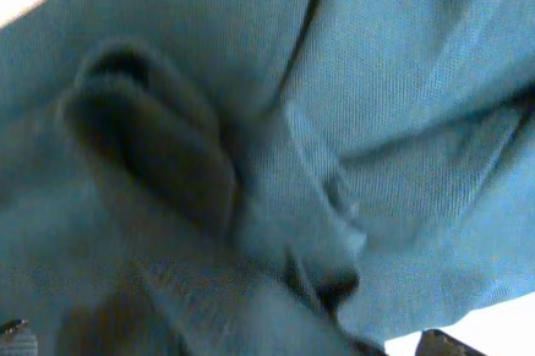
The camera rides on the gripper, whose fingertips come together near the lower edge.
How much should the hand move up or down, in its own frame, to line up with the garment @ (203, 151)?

Up 32 mm

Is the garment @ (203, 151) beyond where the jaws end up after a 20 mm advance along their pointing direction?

Yes

